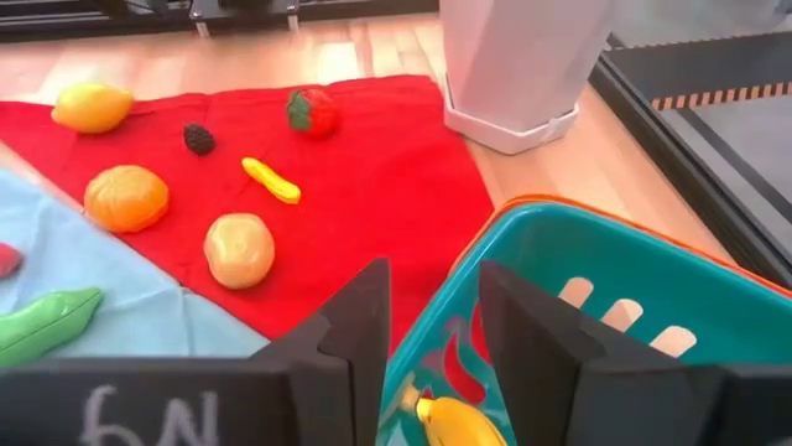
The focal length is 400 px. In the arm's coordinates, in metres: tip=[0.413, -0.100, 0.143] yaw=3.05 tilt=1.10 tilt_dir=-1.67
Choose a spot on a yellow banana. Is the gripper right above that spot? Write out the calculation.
Yellow banana: at (287, 192)
Going straight down, the gripper lands at: (422, 364)
Gap right in the image ≈ -0.093 m
Gap up in the image ≈ 0.167 m
Image right, in the arm's axes = (cos(yaw), sin(yaw)) = (cos(3.05), sin(3.05)) = (-0.996, 0.091)
Image up, in the arm's axes = (-sin(yaw), cos(yaw)) = (-0.091, -0.996)
Move = gap right × image right + gap up × image up = -0.093 × (-0.996, 0.091) + 0.167 × (-0.091, -0.996) = (0.077, -0.175) m
New position = tip + move = (0.413, -0.100) + (0.077, -0.175) = (0.490, -0.275) m
Length of the move = √(0.077² + (-0.175)²) = 0.191 m
Lined up (within 0.02 m)? 0.191 ≥ 0.02, so no
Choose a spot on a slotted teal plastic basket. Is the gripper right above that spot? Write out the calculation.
Slotted teal plastic basket: at (557, 240)
Going straight down, the gripper lands at: (422, 364)
Gap right in the image ≈ 0.075 m
Gap up in the image ≈ 0.075 m
Image right, in the arm's axes = (cos(yaw), sin(yaw)) = (cos(3.05), sin(3.05)) = (-0.996, 0.091)
Image up, in the arm's axes = (-sin(yaw), cos(yaw)) = (-0.091, -0.996)
Move = gap right × image right + gap up × image up = 0.075 × (-0.996, 0.091) + 0.075 × (-0.091, -0.996) = (-0.082, -0.068) m
New position = tip + move = (0.413, -0.100) + (-0.082, -0.068) = (0.331, -0.168) m
Length of the move = √((-0.082)² + (-0.068)²) = 0.107 m
Lined up (within 0.02 m)? 0.107 ≥ 0.02, so no
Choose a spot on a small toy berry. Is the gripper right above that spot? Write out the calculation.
Small toy berry: at (199, 140)
Going straight down, the gripper lands at: (422, 364)
Gap right in the image ≈ -0.177 m
Gap up in the image ≈ 0.221 m
Image right, in the arm's axes = (cos(yaw), sin(yaw)) = (cos(3.05), sin(3.05)) = (-0.996, 0.091)
Image up, in the arm's axes = (-sin(yaw), cos(yaw)) = (-0.091, -0.996)
Move = gap right × image right + gap up × image up = -0.177 × (-0.996, 0.091) + 0.221 × (-0.091, -0.996) = (0.156, -0.236) m
New position = tip + move = (0.413, -0.100) + (0.156, -0.236) = (0.569, -0.336) m
Length of the move = √(0.156² + (-0.236)²) = 0.283 m
Lined up (within 0.02 m)? 0.283 ≥ 0.02, so no
